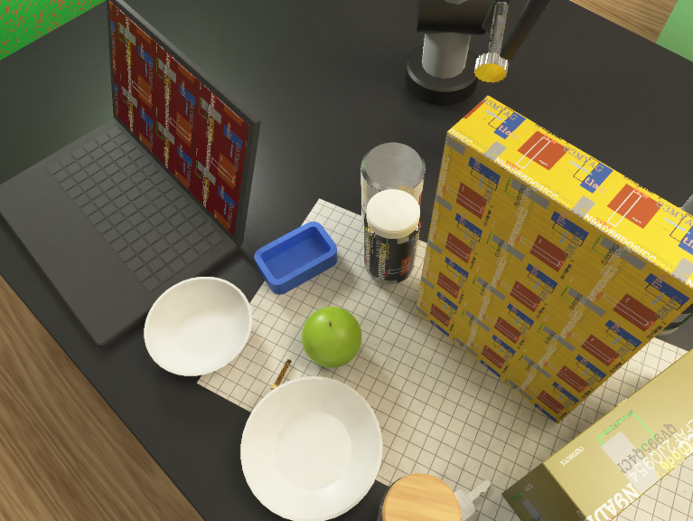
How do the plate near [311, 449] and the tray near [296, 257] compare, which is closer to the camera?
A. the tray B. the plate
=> B. the plate
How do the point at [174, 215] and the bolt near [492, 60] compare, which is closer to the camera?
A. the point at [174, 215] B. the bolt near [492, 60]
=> B. the bolt near [492, 60]
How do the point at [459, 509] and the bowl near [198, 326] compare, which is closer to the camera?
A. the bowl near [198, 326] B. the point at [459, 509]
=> B. the point at [459, 509]
